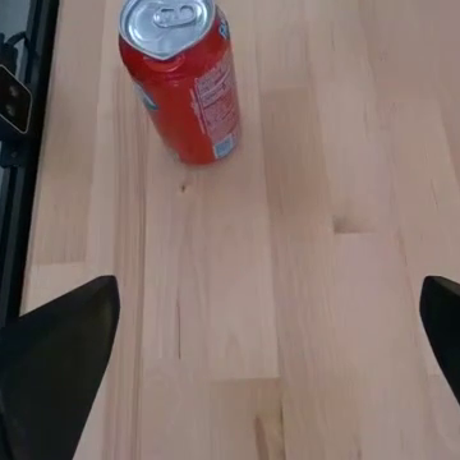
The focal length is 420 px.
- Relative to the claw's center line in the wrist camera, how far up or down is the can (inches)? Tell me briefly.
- Should be 2.1 in up.
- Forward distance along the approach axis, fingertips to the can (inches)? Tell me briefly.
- 5.9 in forward.
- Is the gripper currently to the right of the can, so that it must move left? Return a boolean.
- True
